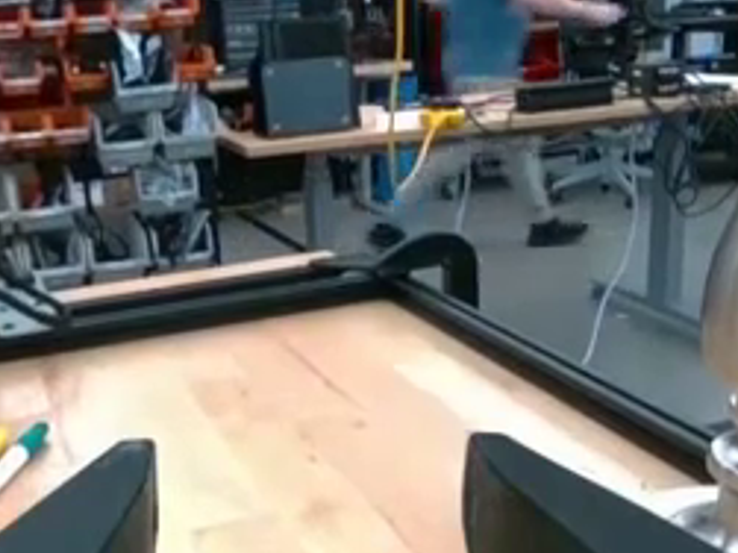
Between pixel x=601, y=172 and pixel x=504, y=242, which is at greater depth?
pixel x=601, y=172
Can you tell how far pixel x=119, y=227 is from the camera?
roughly 2.32 m
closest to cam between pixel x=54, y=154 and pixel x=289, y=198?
pixel x=54, y=154
